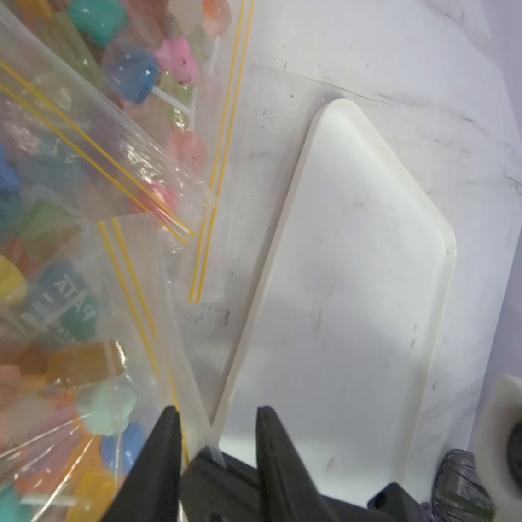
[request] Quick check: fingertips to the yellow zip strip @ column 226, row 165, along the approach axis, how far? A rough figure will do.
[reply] 0.12 m
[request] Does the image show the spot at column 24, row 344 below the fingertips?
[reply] no
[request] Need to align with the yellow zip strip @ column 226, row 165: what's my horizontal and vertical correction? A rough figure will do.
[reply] 0.00 m to the right, then 0.05 m up
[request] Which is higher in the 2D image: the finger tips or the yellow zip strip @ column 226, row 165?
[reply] the yellow zip strip @ column 226, row 165
